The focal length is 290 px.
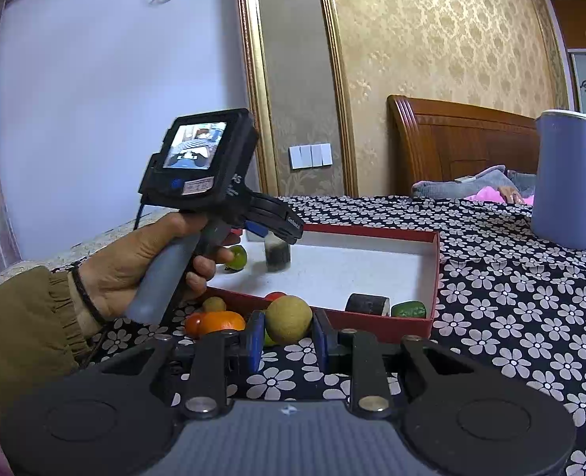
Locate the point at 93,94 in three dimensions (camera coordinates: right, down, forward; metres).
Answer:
(-0.759, -0.559, 0.839)

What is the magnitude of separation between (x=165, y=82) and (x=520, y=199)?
1474mm

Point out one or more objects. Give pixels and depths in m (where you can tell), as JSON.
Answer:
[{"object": "orange fruit", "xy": [221, 322]}, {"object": "green fruit", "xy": [237, 256]}, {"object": "dark cylinder", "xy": [367, 304], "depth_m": 0.243}, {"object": "flowered cloth", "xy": [507, 300], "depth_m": 0.251}, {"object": "red fruit", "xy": [274, 296]}, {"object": "yellow-brown round fruit", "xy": [288, 318], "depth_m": 0.129}]

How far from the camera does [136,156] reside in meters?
0.988

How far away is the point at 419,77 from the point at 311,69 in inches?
23.77

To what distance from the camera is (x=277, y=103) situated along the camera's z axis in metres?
1.067

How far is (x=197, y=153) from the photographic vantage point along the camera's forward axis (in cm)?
22.1

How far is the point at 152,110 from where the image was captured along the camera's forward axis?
977 mm

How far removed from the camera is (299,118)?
3.628 ft

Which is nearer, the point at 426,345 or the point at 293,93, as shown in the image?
the point at 426,345

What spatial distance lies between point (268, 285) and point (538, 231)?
1.564 ft

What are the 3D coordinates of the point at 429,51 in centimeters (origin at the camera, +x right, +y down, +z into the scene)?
(72.4, -99.2, 121.0)

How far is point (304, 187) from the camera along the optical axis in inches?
46.60

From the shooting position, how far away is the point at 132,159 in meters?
0.983

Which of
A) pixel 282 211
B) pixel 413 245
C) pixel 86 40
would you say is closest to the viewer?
pixel 282 211

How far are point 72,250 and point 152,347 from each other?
77.7cm

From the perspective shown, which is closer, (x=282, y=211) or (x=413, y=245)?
(x=282, y=211)

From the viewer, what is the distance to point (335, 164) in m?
1.194
